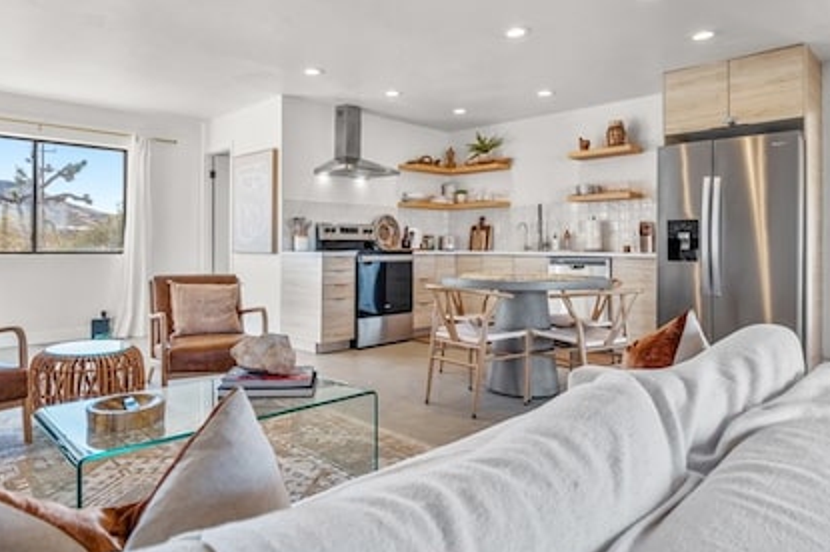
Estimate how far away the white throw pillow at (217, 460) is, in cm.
65.3
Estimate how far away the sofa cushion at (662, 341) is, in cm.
169.4
